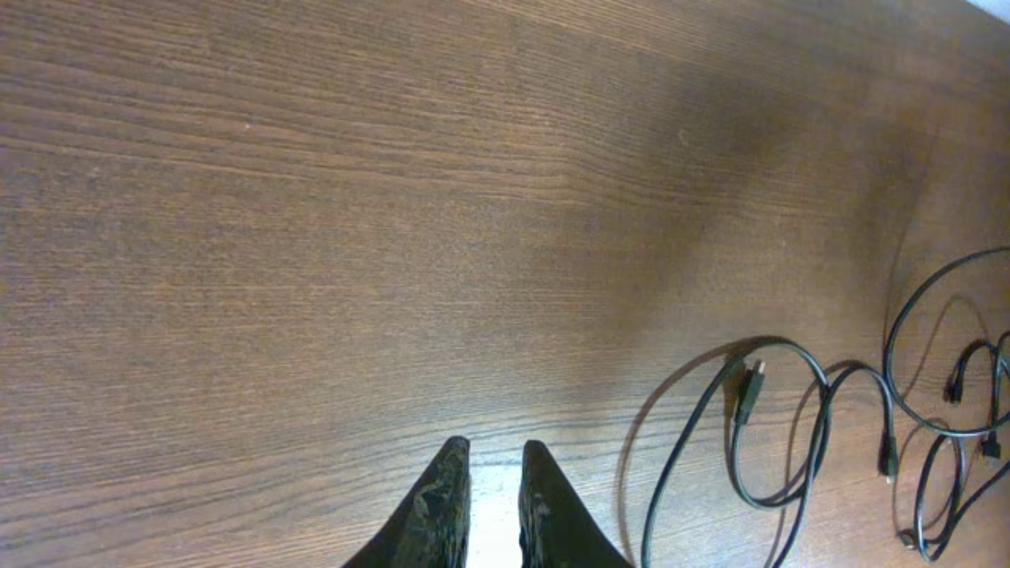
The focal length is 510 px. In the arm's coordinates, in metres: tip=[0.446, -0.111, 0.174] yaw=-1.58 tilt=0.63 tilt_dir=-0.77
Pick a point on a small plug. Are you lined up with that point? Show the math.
Small plug: pixel (755, 376)
Where the gripper would land if lowered straight down: (338, 344)
Offset right in the image ≈ 0.309 m
Offset up in the image ≈ -0.039 m
Image right, in the arm's axes = (cos(yaw), sin(yaw)) = (cos(-1.58), sin(-1.58)) = (-0.009, -1.000)
Image up, in the arm's axes = (-sin(yaw), cos(yaw)) = (1.000, -0.009)
Move = offset right × image right + offset up × image up = 0.309 × (-0.009, -1.000) + (-0.039) × (1.000, -0.009) = (-0.042, -0.309) m
New position = tip + move = (0.446, -0.111) + (-0.042, -0.309) = (0.404, -0.420) m
Distance to move = √((-0.042)² + (-0.309)²) = 0.312 m
Lined up (within 0.02 m)? 0.312 ≥ 0.02, so no
